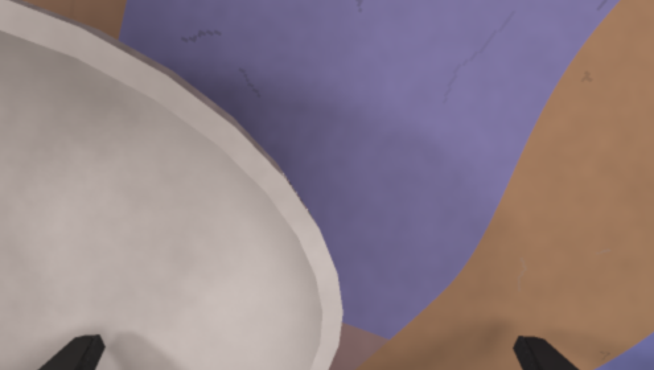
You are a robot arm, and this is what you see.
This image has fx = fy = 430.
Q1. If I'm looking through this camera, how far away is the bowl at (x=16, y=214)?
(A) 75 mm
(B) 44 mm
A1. A

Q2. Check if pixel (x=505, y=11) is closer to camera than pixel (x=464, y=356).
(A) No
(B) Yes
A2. B

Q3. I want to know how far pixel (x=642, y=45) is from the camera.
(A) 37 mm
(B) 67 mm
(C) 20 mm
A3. B

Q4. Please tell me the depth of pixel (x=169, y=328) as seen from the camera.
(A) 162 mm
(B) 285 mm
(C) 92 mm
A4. C

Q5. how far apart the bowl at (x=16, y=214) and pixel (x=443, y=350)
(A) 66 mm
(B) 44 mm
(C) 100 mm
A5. C

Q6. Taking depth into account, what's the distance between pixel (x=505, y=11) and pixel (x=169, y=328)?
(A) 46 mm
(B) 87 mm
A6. B

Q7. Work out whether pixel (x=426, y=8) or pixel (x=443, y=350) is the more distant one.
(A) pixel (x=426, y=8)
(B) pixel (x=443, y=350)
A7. B

